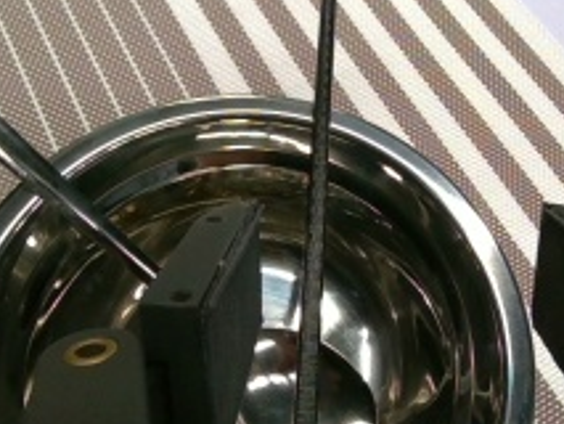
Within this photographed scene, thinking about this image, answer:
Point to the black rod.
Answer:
(319, 202)

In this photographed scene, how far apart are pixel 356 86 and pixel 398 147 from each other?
0.08 metres

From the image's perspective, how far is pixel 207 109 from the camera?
16.2cm

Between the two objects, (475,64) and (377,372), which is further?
(475,64)

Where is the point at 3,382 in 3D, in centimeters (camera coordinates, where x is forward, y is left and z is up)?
(14.0, 6.4, -4.0)

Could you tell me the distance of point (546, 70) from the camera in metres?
0.24

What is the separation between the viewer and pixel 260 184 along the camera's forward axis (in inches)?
6.89

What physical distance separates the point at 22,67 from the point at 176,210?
0.10 metres

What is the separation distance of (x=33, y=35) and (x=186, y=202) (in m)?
0.12

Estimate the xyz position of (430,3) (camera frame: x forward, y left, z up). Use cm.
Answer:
(25.6, -6.8, 9.5)

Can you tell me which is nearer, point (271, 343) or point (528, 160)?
point (271, 343)

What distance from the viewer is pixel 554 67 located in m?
0.24

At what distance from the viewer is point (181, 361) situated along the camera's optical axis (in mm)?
73

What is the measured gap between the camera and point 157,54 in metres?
0.23

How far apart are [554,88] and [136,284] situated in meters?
0.19

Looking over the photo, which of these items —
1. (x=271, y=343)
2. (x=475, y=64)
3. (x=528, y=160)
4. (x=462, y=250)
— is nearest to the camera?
(x=462, y=250)

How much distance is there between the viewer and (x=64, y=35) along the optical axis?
0.24 metres

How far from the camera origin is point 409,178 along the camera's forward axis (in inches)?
6.17
